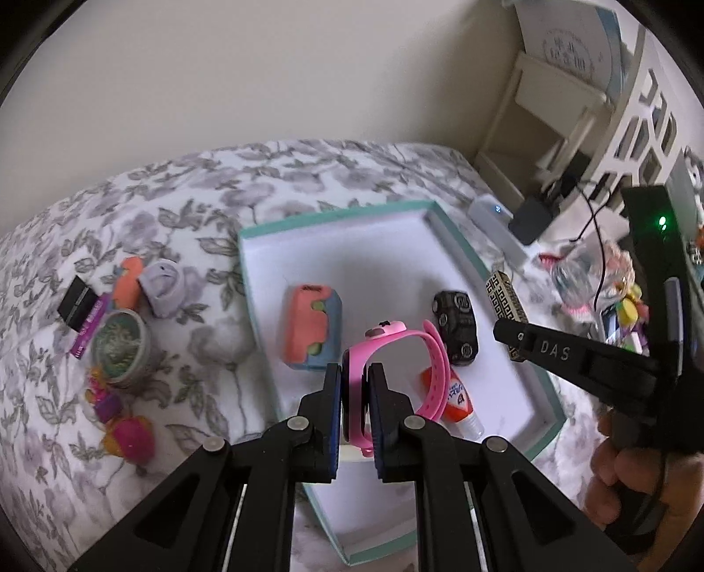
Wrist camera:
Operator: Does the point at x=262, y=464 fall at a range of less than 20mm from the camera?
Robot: No.
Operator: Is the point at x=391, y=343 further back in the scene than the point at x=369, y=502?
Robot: Yes.
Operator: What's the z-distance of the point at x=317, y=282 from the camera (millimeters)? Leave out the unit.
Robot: 253
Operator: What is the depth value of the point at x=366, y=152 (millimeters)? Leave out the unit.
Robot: 399
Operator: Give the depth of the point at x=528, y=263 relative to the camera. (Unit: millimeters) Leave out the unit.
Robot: 324
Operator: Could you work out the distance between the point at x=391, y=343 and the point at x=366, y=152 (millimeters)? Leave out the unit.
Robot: 329
